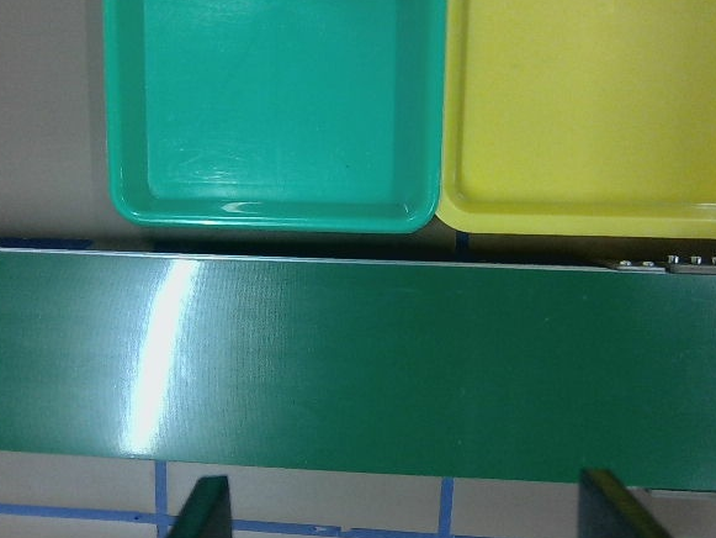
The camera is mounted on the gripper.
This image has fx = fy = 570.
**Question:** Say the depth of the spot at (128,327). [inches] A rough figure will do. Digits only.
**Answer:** 16

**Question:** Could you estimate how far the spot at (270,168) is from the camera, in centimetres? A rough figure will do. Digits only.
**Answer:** 45

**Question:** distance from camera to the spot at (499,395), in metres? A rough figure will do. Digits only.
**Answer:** 0.39

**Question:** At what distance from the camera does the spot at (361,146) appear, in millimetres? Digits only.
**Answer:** 442

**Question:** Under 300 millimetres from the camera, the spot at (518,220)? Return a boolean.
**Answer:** false

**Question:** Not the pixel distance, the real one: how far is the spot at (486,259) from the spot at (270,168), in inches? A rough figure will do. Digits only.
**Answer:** 7

